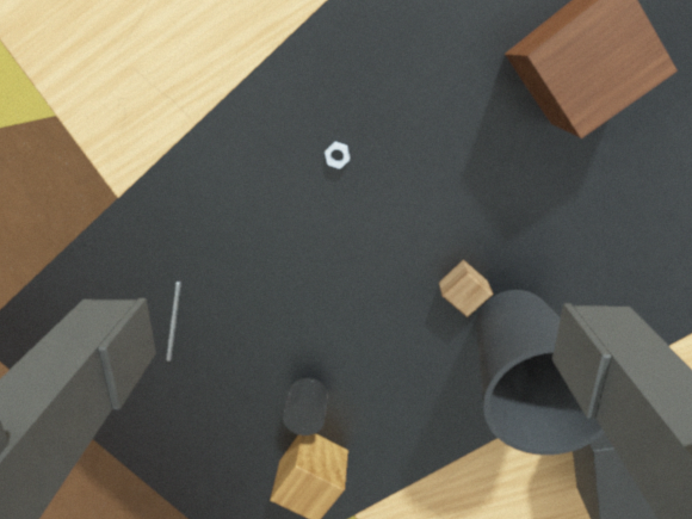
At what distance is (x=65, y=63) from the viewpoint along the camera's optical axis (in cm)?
30.3

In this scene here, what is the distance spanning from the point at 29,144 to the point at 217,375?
2.019 feet

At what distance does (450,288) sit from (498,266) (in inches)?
1.53

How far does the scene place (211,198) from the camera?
0.327 m

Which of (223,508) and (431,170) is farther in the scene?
(223,508)

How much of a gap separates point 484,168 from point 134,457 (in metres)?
0.354

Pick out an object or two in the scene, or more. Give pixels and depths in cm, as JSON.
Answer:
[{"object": "cap", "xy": [306, 407], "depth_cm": 35.2}, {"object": "cube", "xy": [465, 289], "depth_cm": 31.7}, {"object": "nut", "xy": [333, 161], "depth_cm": 30.9}, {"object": "block", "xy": [592, 59], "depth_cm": 23.8}, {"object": "cup", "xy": [531, 385], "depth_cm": 32.3}]

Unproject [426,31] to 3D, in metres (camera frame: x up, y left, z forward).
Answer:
(0.125, -0.044, 0.282)

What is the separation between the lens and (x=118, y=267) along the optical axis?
351 mm

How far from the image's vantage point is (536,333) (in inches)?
10.74

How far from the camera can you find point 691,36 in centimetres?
27.5

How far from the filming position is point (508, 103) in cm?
29.4

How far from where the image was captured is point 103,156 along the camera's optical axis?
32.3cm

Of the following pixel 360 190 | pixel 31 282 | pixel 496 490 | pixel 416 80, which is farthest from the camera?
pixel 496 490

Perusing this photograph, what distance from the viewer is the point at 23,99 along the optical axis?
112.2 cm

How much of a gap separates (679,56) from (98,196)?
33.38 inches

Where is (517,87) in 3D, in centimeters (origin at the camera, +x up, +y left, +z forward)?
(9.7, -9.7, 29.1)

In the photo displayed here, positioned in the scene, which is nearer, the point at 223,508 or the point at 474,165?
the point at 474,165
